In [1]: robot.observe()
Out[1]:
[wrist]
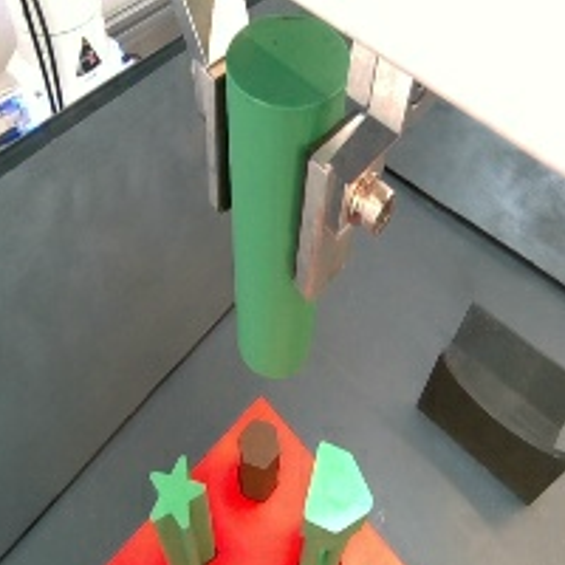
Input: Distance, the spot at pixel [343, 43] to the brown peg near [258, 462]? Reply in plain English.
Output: Measured in 3D, the distance from the spot at pixel [343, 43] to the brown peg near [258, 462] is 24.3 centimeters.
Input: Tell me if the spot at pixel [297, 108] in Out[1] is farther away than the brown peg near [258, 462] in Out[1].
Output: No.
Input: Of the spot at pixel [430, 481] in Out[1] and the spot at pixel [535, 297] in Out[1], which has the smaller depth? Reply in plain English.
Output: Of the spot at pixel [430, 481] in Out[1] and the spot at pixel [535, 297] in Out[1], the lower depth value goes to the spot at pixel [430, 481] in Out[1].
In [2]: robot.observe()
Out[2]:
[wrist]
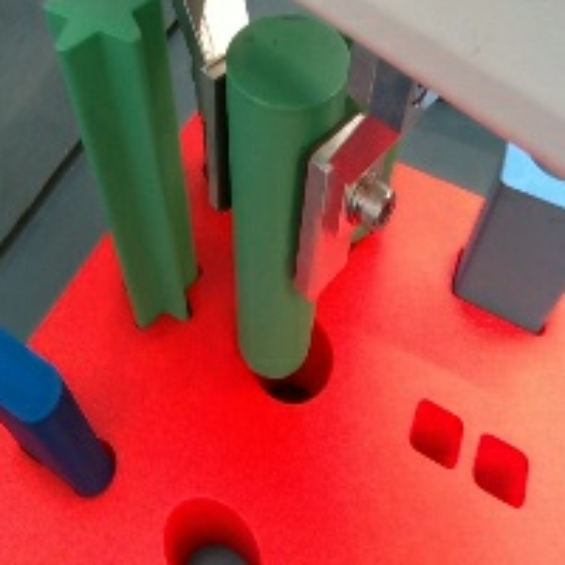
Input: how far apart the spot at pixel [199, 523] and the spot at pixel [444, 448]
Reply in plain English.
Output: Straight-line distance, the spot at pixel [199, 523] to the spot at pixel [444, 448]: 10.8 centimeters.
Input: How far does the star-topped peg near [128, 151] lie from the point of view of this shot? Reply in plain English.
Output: The distance between the lens and the star-topped peg near [128, 151] is 14.8 centimeters.
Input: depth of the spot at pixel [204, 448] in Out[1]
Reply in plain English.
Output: Looking through the camera, the spot at pixel [204, 448] in Out[1] is about 43.1 centimeters away.
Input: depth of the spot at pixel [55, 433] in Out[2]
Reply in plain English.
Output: The spot at pixel [55, 433] in Out[2] has a depth from the camera of 12.8 centimeters.
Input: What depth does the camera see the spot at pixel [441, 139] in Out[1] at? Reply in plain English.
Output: The estimated depth of the spot at pixel [441, 139] in Out[1] from the camera is 61.8 centimeters.
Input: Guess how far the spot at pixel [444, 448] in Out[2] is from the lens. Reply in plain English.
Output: Seen from the camera, the spot at pixel [444, 448] in Out[2] lies at a depth of 19.4 centimeters.
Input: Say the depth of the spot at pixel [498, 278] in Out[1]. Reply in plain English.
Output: Relative to the camera, the spot at pixel [498, 278] in Out[1] sits at a depth of 56.8 centimeters.
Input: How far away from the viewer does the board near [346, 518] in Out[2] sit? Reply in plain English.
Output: The camera sees the board near [346, 518] in Out[2] at a depth of 16.1 centimeters.
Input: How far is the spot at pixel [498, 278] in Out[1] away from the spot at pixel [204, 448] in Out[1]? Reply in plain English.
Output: Going straight from the spot at pixel [498, 278] in Out[1] to the spot at pixel [204, 448] in Out[1] covers 39.0 centimeters.
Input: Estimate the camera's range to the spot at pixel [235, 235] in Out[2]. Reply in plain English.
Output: The camera sees the spot at pixel [235, 235] in Out[2] at a depth of 15.3 centimeters.
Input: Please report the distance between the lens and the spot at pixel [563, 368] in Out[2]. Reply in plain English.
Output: Measured from the camera, the spot at pixel [563, 368] in Out[2] is 19.5 centimeters away.
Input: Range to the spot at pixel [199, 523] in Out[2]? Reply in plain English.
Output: From the lens, the spot at pixel [199, 523] in Out[2] is about 18.0 centimeters away.
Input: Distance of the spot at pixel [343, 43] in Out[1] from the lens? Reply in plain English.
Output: The distance between the lens and the spot at pixel [343, 43] in Out[1] is 13.8 centimeters.
